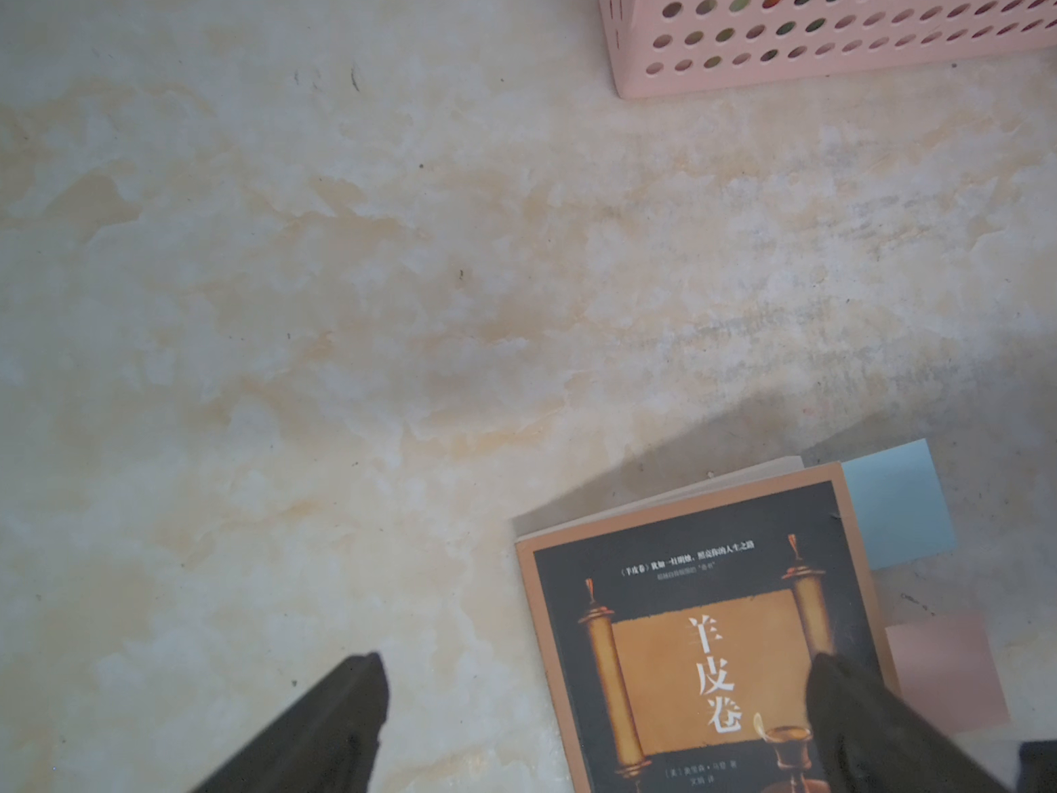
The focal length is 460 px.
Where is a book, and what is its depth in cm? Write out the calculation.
Position in the image: (691, 593)
Endpoints: (550, 687), (876, 606)
Apparent span = √((876 − 550)² + (687 − 606)²) = 336 px
Real span ≈ 13.7 cm
Distance from the camera = focal length × real span / apparent span = 460 × 13.7 / 336 = 18.8 cm
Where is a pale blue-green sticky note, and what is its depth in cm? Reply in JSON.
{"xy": [895, 489], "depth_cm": 21.7}
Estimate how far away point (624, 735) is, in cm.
19.4
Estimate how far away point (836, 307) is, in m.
0.24
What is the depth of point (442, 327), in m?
0.22
